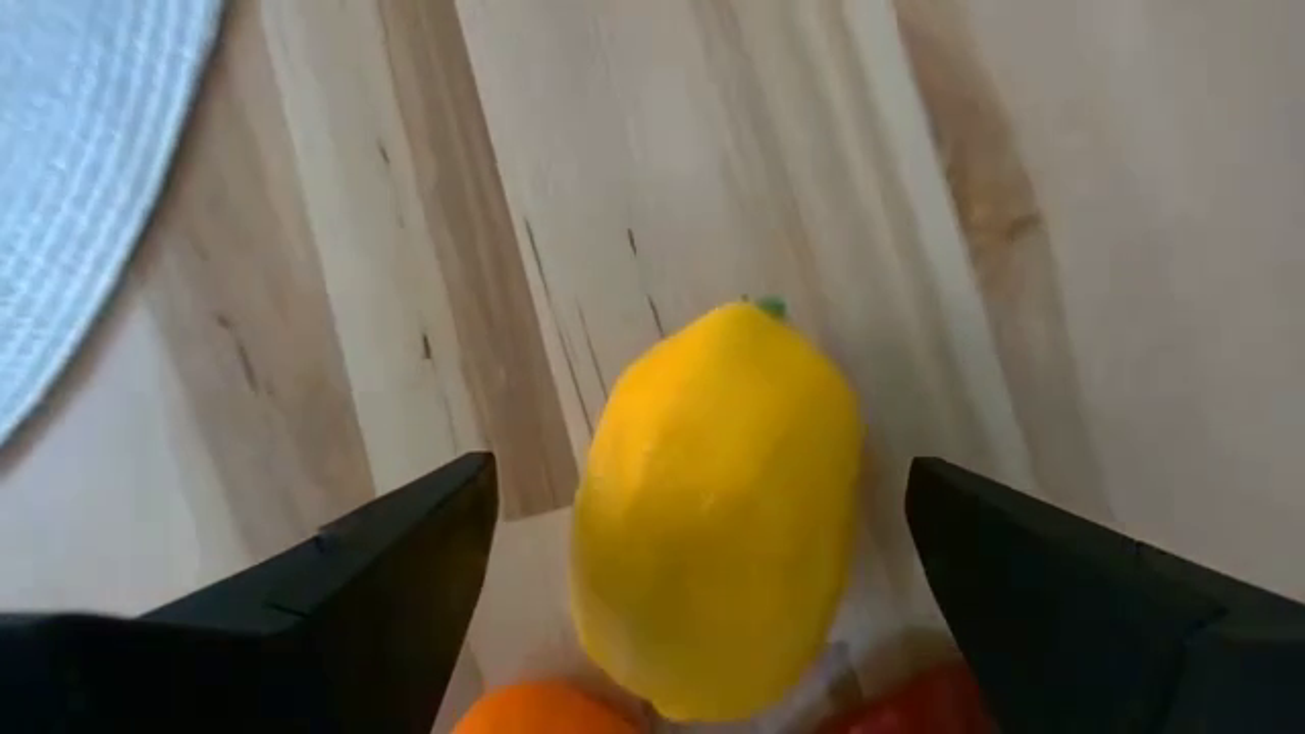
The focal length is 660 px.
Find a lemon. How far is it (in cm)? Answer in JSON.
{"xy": [710, 506], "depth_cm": 9.2}
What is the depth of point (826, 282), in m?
0.135
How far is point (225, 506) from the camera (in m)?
0.147
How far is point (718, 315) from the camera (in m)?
0.112
